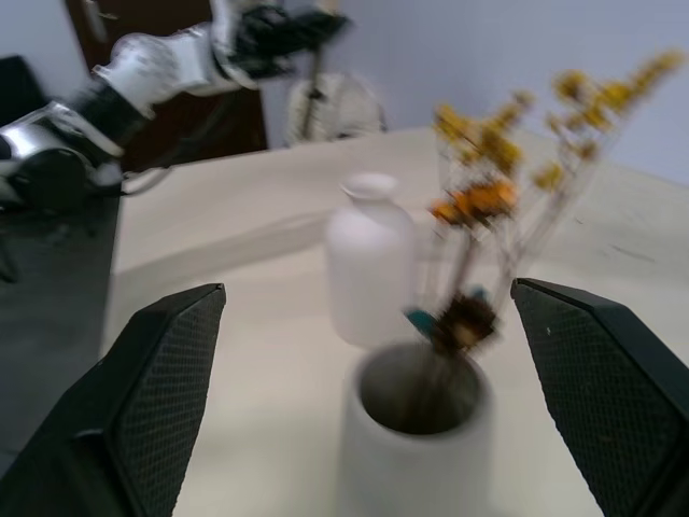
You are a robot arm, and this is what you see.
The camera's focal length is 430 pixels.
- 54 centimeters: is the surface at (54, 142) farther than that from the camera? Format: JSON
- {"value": false}
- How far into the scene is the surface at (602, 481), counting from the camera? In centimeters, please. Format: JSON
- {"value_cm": 7}
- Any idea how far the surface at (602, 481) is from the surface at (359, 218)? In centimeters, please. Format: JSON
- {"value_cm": 26}
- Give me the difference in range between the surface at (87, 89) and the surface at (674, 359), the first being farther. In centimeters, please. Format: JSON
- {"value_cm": 30}
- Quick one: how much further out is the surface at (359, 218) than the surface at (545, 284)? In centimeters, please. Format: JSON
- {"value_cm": 22}
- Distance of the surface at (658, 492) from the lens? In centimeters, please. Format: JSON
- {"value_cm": 6}
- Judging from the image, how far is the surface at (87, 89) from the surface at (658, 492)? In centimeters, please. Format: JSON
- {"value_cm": 44}
